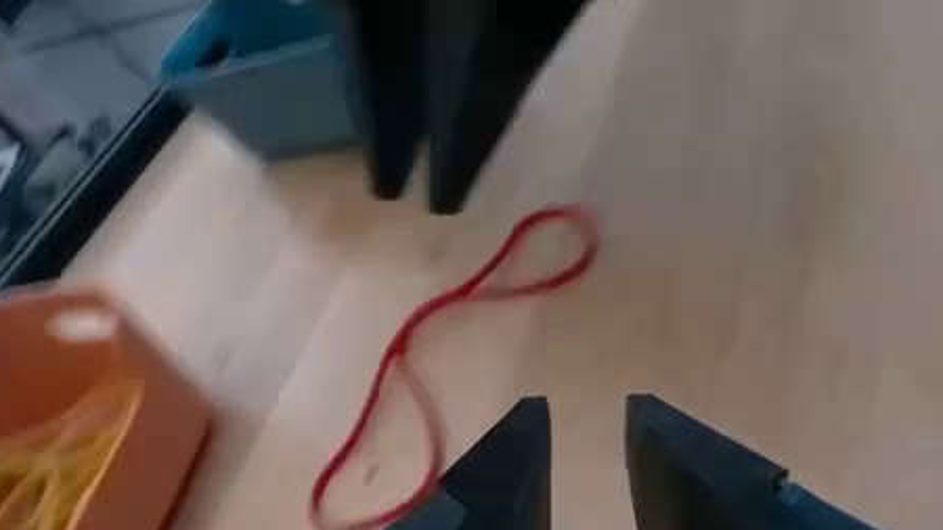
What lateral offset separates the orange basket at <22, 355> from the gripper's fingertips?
0.205 m to the left
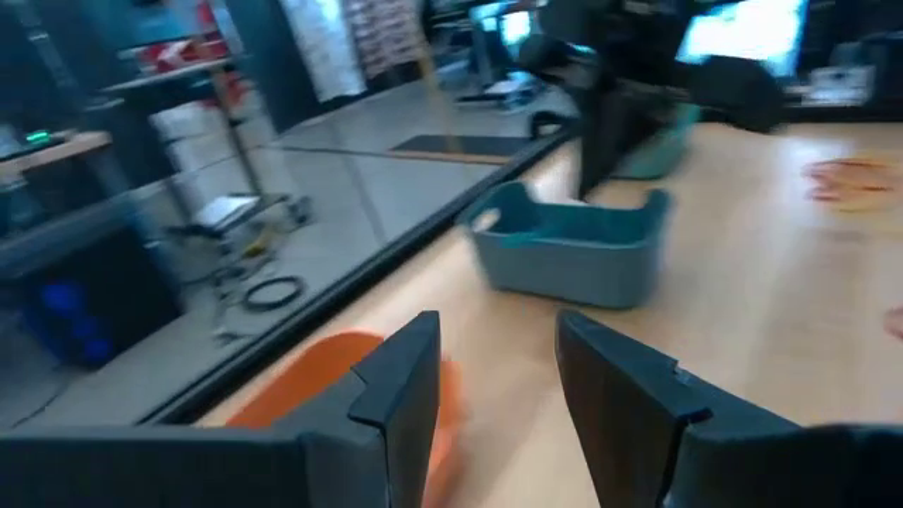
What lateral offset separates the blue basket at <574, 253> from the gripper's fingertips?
0.071 m to the right
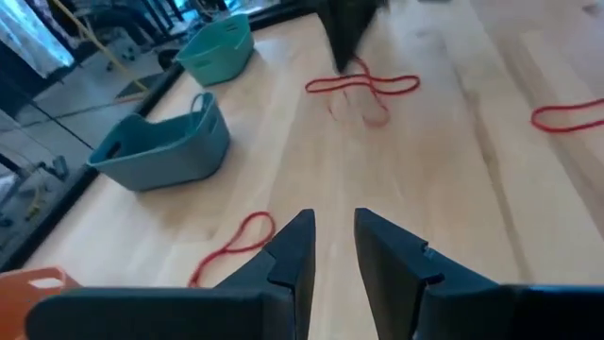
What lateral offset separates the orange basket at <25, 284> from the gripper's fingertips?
0.240 m to the left
